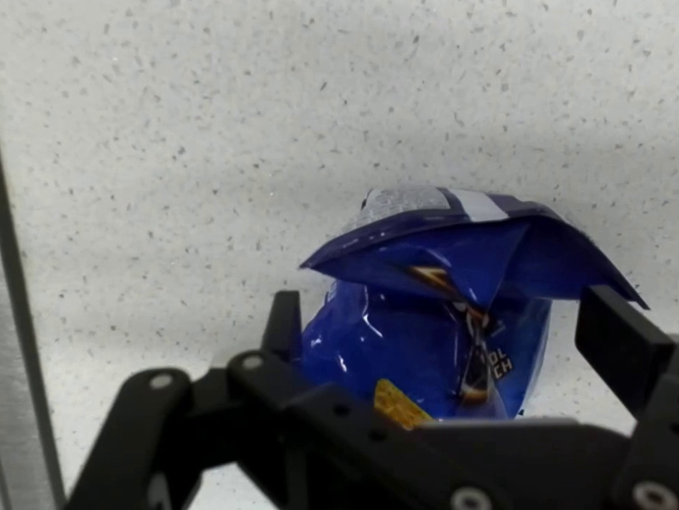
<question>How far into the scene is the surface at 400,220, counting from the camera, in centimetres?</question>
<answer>17.2 centimetres</answer>
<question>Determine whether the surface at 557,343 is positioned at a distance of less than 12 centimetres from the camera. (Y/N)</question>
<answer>N</answer>
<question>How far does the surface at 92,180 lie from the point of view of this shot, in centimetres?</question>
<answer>22.0 centimetres</answer>
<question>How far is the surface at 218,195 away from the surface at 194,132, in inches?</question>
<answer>1.1 inches</answer>
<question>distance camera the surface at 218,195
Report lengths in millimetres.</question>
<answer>225 millimetres</answer>
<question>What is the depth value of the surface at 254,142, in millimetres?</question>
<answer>215 millimetres</answer>
